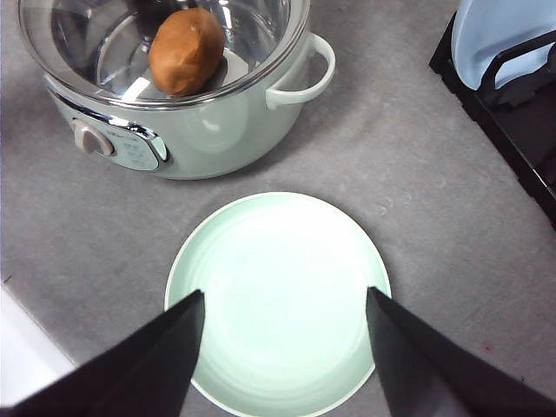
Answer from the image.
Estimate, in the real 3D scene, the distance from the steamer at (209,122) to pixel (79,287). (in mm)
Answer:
207mm
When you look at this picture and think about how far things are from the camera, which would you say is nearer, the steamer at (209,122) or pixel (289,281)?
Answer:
the steamer at (209,122)
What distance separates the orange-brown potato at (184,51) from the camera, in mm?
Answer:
356mm
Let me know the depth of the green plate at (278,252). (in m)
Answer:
0.387m
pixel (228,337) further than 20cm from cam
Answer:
yes
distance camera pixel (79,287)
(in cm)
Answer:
37.6cm
